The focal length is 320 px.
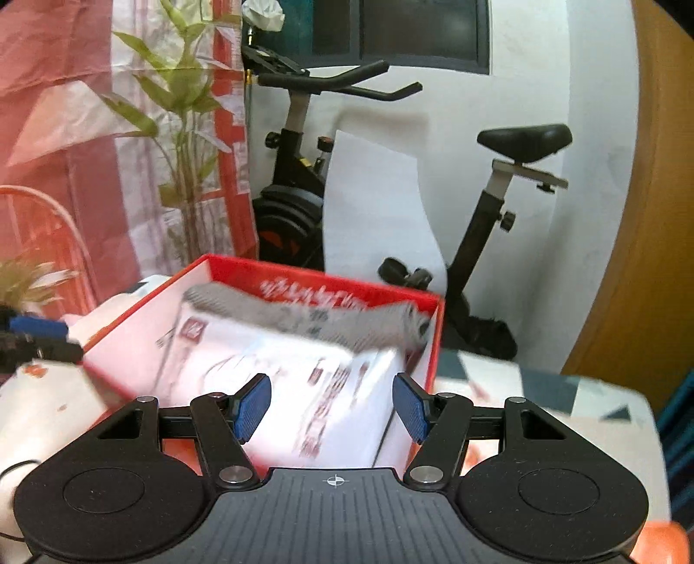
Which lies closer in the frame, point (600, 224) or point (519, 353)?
point (600, 224)

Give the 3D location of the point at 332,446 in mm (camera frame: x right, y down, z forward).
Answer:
(0, 120, 254)

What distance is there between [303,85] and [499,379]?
64.6 cm

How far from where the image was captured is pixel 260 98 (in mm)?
1037

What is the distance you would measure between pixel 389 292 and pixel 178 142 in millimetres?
585

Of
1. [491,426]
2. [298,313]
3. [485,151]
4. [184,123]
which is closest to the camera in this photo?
[491,426]

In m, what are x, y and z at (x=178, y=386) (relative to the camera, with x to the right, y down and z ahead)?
(-0.167, 0.090, 0.316)

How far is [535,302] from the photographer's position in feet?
3.176

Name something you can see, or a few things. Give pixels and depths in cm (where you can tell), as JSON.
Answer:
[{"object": "exercise bike", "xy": [512, 143], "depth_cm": 58.7}, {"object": "red-and-white curtain", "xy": [57, 87]}, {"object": "white printed package", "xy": [303, 382], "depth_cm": 29.7}, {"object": "potted green plant", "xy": [182, 95], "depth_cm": 55.1}]

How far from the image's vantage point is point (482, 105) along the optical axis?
80.2 centimetres

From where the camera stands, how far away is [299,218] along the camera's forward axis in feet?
3.107

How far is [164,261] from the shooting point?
668 mm

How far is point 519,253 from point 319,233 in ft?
2.294

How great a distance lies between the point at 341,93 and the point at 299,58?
409 millimetres

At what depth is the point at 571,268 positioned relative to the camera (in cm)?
65.8

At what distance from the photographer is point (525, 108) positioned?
2.437ft

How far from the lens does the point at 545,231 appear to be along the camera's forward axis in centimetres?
91.3

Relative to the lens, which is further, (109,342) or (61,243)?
(61,243)
